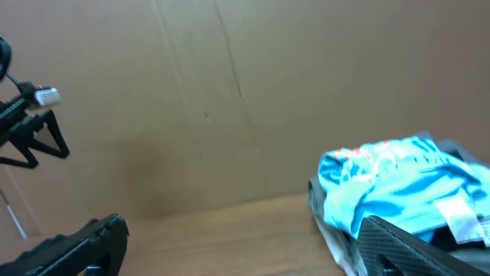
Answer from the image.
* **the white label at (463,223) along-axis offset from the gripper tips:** 5.1 inches.
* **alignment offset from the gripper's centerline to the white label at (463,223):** Right by 9.1 inches, down by 4.7 inches.
